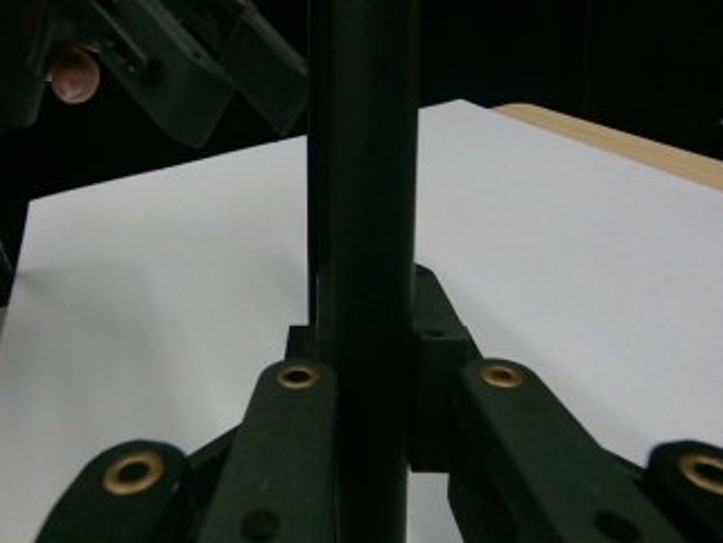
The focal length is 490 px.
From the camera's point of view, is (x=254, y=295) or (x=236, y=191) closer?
(x=254, y=295)

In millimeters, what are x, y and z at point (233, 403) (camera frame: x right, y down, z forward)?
(-62, 64, 234)

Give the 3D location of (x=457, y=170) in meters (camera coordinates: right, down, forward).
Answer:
(0.084, -0.089, 0.440)

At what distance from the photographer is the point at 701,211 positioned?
0.354 meters

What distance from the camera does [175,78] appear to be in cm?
12.4

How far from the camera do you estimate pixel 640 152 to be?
1.612 ft

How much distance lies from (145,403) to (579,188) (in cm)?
34.6

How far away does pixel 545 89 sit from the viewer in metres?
1.414

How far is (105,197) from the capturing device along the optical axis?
1.465 ft

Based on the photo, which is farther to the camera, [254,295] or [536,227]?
[536,227]

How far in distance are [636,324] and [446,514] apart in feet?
0.493

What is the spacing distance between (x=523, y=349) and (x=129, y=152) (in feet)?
2.523

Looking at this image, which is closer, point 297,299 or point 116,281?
point 297,299

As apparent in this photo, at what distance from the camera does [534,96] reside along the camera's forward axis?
55.81 inches

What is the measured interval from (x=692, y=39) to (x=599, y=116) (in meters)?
0.267

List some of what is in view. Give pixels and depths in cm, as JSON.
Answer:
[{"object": "case", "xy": [362, 204], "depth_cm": 7.1}]

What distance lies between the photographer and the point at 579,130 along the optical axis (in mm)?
552

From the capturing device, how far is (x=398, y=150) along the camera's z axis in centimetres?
6.9
